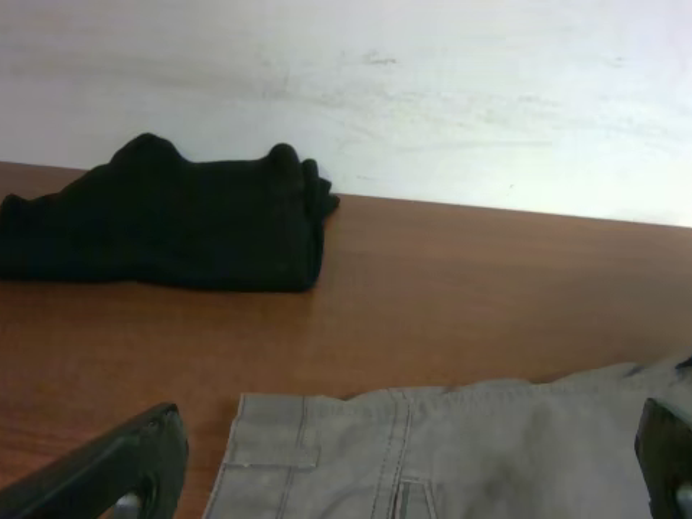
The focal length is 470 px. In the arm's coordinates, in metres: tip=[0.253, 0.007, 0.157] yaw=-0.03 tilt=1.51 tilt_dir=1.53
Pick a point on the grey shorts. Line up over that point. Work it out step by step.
Grey shorts: pixel (505, 447)
Where the gripper would land: below the image
Offset right in the image ≈ 0.077 m
Offset up in the image ≈ 0.135 m
Image right, in the arm's axes = (cos(yaw), sin(yaw)) = (cos(-0.03), sin(-0.03)) = (1.000, -0.030)
Image up, in the arm's axes = (-sin(yaw), cos(yaw)) = (0.030, 1.000)
Move = offset right · image right + offset up · image up = 0.077 · (1.000, -0.030) + 0.135 · (0.030, 1.000) = (0.081, 0.133) m
Target = tip + move = (0.253, 0.007) + (0.081, 0.133) = (0.334, 0.140) m
Distance to move = √(0.081² + 0.133²) = 0.156 m
Lined up already (within 0.02 m)? 0.156 ≥ 0.02, so no
